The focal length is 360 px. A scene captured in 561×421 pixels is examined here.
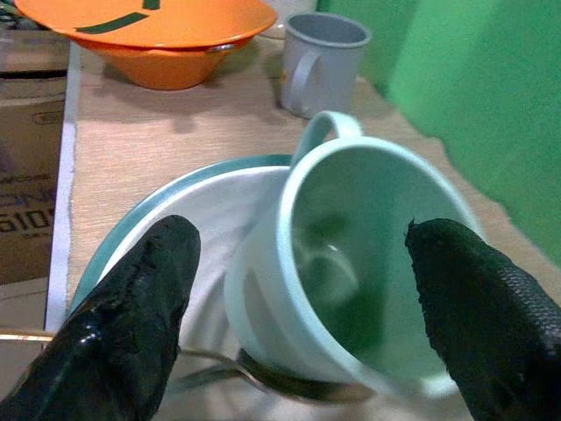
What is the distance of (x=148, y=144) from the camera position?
0.920ft

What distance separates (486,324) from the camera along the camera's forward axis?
0.07 metres

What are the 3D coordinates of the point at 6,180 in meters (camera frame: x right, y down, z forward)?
(-0.507, -0.050, 0.652)

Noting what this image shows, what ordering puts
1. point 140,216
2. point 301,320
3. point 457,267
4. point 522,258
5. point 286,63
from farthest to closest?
1. point 286,63
2. point 522,258
3. point 140,216
4. point 301,320
5. point 457,267

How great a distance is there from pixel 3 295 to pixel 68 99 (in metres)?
0.74

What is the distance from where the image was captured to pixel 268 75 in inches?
14.90

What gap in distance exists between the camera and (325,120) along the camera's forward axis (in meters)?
0.15

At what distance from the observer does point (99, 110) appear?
0.31m

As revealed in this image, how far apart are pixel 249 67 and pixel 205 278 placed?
11.17 inches

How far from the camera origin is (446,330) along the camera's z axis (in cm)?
8.3

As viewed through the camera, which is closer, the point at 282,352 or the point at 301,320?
the point at 301,320

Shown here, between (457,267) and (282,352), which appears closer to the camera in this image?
(457,267)

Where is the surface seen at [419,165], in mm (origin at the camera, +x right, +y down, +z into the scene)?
(52, -16, 133)

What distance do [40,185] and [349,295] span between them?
0.71m

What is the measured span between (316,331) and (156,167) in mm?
203

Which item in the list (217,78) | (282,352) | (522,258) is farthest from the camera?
(217,78)

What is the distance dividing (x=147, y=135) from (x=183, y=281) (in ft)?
0.76

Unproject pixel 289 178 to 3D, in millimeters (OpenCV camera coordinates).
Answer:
(3, -9, 116)

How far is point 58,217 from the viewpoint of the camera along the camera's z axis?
228 millimetres

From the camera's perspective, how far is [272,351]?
0.13 metres

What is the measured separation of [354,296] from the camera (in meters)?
0.18

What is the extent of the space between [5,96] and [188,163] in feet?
1.69

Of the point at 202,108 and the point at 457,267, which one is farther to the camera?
the point at 202,108
